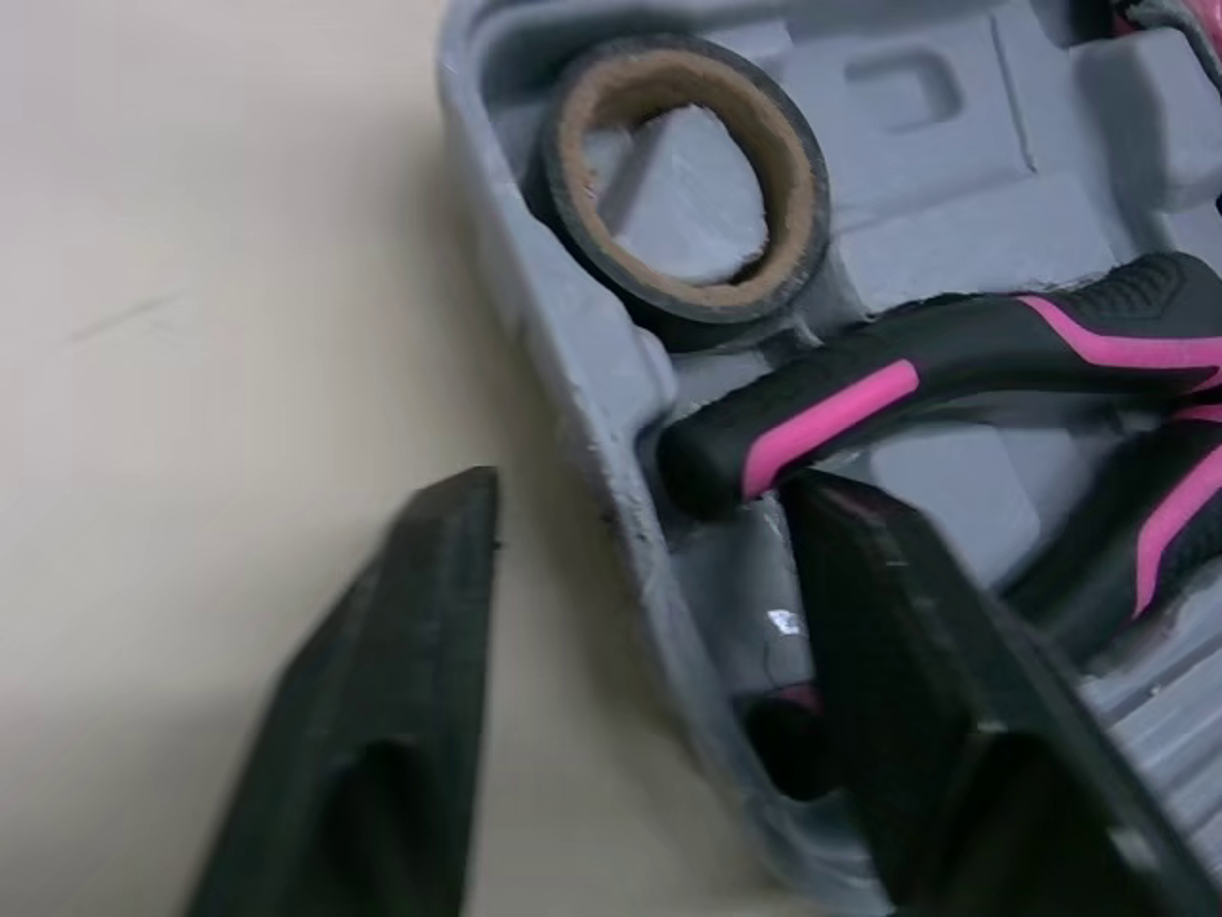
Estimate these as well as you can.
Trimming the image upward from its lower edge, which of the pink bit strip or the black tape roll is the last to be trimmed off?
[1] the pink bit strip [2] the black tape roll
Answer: [2]
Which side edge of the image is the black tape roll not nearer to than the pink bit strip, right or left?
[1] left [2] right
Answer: [2]
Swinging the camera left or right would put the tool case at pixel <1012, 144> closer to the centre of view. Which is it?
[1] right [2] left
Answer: [1]
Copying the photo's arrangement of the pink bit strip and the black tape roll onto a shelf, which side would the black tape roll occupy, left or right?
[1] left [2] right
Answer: [1]
